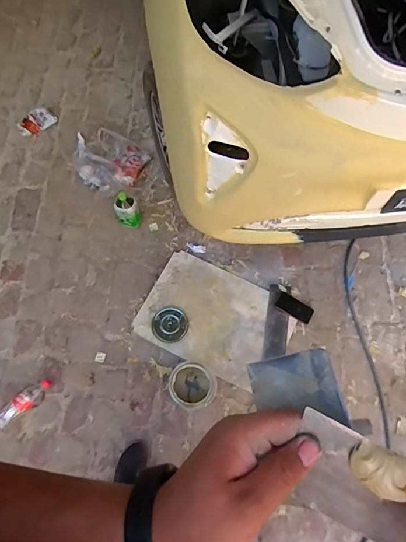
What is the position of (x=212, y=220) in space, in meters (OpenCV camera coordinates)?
(0.032, -0.170, 1.256)

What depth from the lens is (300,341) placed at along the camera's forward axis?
4.883 ft

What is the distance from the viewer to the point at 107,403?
1406mm

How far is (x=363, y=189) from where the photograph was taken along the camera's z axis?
1052 mm

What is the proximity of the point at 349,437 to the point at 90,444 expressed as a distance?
4.259ft

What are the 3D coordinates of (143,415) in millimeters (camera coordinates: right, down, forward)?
(-220, 538, 1384)

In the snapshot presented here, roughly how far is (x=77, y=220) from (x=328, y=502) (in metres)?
1.585

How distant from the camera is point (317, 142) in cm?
93.2

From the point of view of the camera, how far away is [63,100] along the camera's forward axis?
6.172 ft

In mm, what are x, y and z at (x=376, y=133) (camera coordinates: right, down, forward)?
(427, -338, 916)

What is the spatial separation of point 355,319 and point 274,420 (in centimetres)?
136.2

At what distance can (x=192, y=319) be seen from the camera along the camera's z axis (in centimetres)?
150.2

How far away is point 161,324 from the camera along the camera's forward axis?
4.856 feet

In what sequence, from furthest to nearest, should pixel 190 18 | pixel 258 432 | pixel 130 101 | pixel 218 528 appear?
pixel 130 101, pixel 190 18, pixel 258 432, pixel 218 528

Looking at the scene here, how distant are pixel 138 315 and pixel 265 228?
2.029ft

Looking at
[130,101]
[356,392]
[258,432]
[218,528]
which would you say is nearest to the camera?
[218,528]

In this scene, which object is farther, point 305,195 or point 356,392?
point 356,392

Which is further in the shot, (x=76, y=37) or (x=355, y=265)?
(x=76, y=37)

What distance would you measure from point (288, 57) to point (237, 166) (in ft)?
1.100

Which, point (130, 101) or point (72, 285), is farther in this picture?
point (130, 101)

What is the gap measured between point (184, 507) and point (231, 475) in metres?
0.038

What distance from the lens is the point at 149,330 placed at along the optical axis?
148.3 centimetres

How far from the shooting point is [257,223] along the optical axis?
4.085 ft
